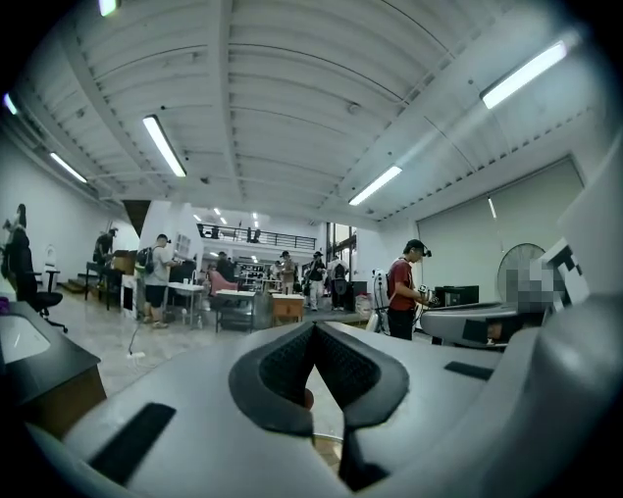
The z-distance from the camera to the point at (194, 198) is 2.8 m.
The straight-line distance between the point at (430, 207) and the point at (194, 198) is 5.3 m.
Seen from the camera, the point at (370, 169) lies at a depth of 2.2 m.
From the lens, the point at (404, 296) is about 1.2 m away.
